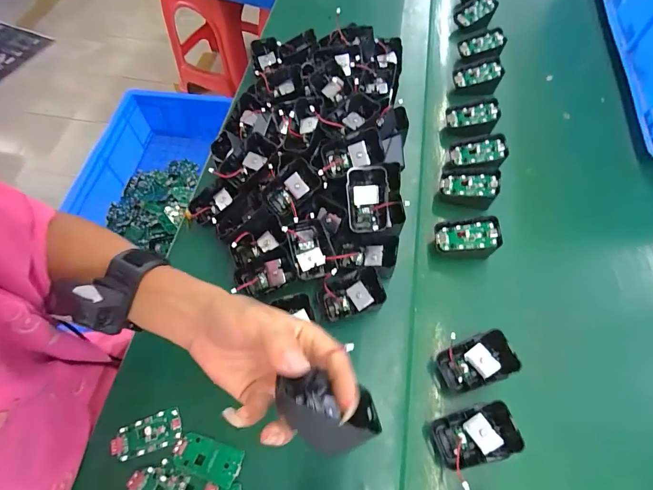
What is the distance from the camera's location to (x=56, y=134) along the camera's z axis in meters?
1.675

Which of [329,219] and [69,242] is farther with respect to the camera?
[329,219]

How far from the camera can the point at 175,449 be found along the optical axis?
33.6cm

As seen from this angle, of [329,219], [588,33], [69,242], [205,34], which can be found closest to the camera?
[69,242]

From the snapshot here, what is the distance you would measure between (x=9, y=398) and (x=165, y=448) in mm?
143

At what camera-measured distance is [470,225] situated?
427 mm

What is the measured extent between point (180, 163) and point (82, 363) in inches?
29.52

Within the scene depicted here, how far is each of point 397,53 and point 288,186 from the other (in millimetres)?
311

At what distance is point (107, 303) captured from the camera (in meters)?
0.268

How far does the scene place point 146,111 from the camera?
3.323 feet

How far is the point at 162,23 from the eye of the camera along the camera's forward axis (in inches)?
77.58

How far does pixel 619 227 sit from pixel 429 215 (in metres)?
0.384

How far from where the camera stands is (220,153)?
1.610 feet

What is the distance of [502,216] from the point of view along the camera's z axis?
26.31 inches

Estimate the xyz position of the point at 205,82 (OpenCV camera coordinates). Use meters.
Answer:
(-0.521, -0.694, 1.568)

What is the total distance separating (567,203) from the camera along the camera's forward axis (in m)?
0.633

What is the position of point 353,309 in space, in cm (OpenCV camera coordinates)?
(2.8, 6.9, 38.8)

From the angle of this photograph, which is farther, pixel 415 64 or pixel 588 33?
pixel 588 33

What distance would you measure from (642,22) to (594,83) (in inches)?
3.62

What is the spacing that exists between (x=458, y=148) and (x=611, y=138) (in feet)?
0.888

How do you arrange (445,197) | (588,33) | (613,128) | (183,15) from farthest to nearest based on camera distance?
(183,15), (588,33), (613,128), (445,197)

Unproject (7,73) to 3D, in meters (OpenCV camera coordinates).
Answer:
(-1.609, -0.867, 1.835)

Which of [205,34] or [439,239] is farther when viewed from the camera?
[205,34]
